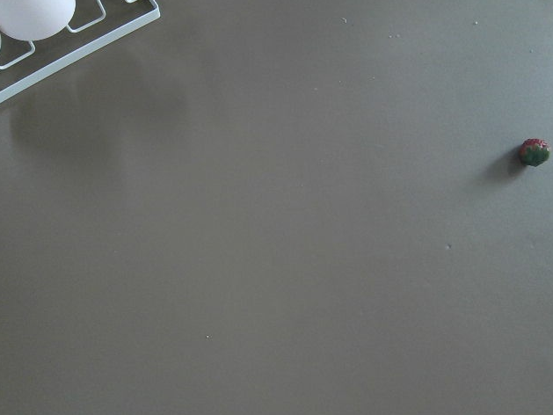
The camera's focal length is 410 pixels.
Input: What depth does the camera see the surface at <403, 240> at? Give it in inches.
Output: 18.0
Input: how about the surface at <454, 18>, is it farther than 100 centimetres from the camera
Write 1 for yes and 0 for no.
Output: 0
